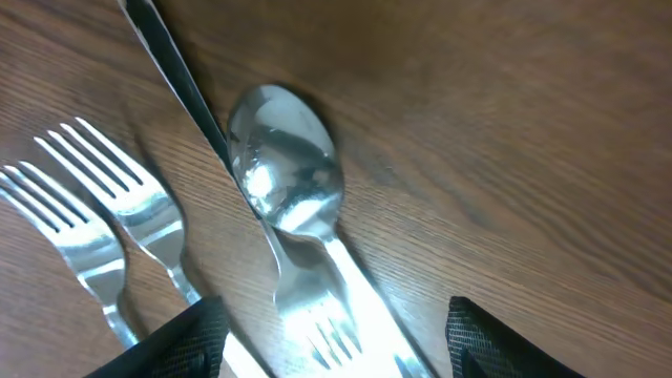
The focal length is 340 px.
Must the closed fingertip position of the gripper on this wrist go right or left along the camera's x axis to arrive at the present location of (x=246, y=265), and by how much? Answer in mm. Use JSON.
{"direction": "left", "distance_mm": 41}

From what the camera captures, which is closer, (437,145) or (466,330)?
(466,330)

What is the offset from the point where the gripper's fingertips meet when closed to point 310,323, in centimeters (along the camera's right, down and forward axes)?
(-1.1, 3.2, 7.1)

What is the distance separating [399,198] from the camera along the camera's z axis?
15.8 cm

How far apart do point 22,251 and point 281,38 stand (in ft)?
0.500

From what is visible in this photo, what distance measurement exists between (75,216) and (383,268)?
0.143m

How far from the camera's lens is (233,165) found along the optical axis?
142 millimetres

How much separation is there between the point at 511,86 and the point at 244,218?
5.28 inches

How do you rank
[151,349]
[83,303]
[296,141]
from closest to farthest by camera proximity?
[151,349] < [296,141] < [83,303]

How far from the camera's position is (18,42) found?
0.137 metres

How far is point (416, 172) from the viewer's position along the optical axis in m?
0.156

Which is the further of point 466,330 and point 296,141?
point 296,141

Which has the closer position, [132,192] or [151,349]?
[151,349]

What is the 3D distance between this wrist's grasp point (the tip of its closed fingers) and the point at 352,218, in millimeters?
68

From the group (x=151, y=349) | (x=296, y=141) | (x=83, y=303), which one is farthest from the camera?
(x=83, y=303)

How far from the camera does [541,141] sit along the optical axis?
15.6 cm

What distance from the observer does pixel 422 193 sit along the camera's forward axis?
0.158 meters

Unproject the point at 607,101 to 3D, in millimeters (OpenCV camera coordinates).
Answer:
(125, -39, 154)

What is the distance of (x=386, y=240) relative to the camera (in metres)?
0.162

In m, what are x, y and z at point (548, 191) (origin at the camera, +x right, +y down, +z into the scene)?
(0.103, 0.002, 0.161)

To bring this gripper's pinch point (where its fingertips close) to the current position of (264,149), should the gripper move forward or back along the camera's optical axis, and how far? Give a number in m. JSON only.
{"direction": "forward", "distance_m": 0.042}

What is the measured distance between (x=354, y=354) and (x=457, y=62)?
148mm

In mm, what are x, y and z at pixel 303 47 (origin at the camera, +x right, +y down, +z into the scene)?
(-12, -59, 143)

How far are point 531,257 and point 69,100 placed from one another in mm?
223

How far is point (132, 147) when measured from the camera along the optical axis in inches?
5.81

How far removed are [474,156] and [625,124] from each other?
0.072 meters

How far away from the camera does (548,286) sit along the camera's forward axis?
0.172 meters
